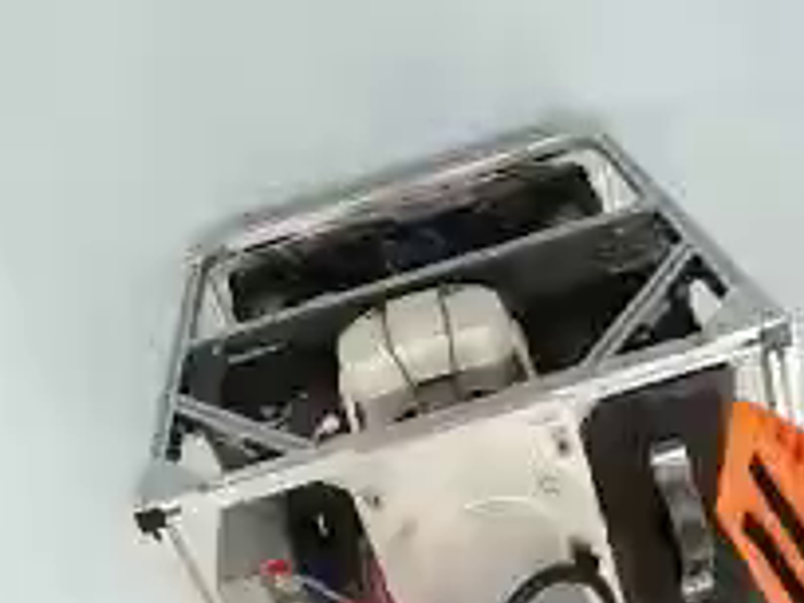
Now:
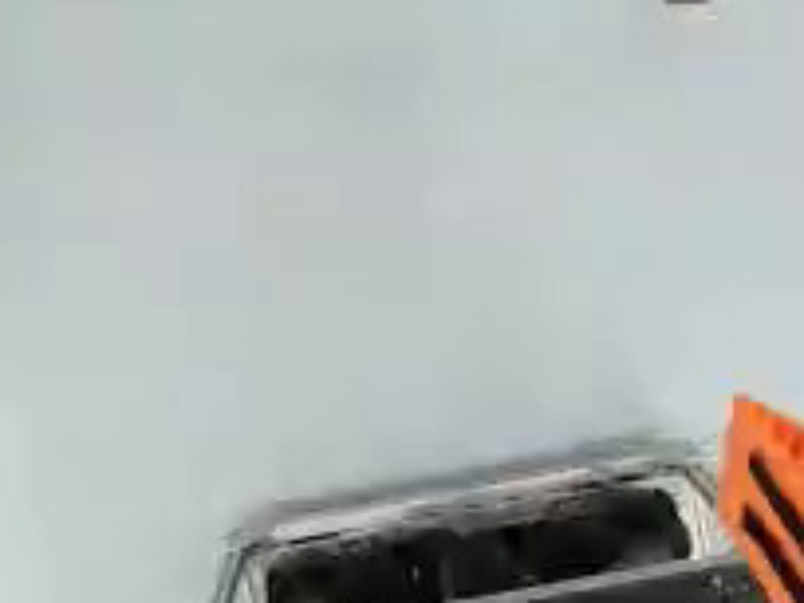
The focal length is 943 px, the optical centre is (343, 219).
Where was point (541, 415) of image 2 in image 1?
[463, 111]
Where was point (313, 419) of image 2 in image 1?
[252, 139]
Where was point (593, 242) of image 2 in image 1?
out of view
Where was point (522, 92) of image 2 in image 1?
out of view
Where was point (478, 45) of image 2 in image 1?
out of view
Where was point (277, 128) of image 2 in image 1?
out of view
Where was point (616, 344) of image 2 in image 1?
[529, 36]
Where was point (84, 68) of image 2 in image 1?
out of view
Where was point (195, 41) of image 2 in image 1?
out of view
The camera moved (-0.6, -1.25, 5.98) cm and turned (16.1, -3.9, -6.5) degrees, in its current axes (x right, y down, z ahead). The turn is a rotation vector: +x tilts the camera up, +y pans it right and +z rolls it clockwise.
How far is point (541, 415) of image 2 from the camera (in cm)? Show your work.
Match in image 1: (463, 111)
Lens distortion: small
Corrected for the turn = (463, 111) rotated by (-16.1, 3.9, 6.5) degrees = (527, 396)
Parallax in y = 396 - 415 = -19 px
Pixels from centre = 396 - 219 = 177 px
Depth = (focal length * move down - pixels from centre * move ahead) / parallax = (943 * (-1.25) - 177 * 5.98) / (-19) = (-1178.75 - 1058.46) / (-19) = -2237.21 / (-19) = 117.7 cm
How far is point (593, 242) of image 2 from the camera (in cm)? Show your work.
Match in image 1: out of view, so can't triangulate
Estimated depth: about 112.9 cm
